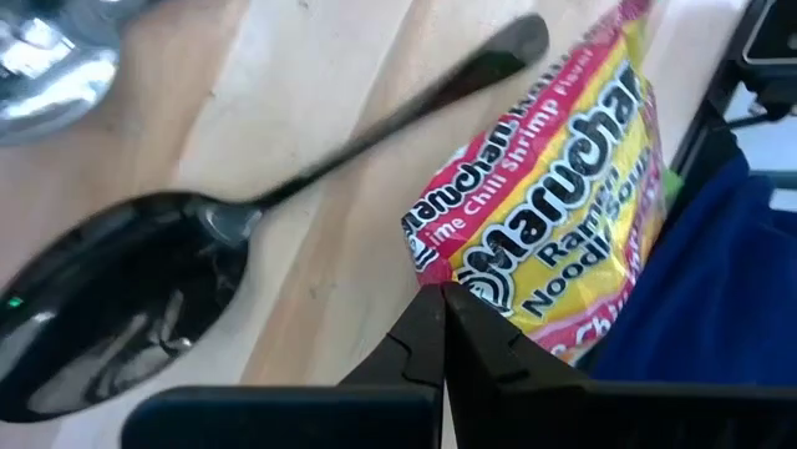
<question>Which direction, left or right, do you sweep the dark spoon near [112, 303] to get it closer to the gripper, as the camera sees it?</question>
<answer>Right</answer>
<question>Is pulling the dark spoon near [112, 303] to the right in the photo a way to move it away from the ramen noodle packet near [532, 220]?</question>
<answer>No</answer>
<question>If you index the photo as a matrix with rows counted from the top, does the ramen noodle packet near [532, 220] sit in an earlier row than the dark spoon near [112, 303]?</question>
<answer>Yes</answer>
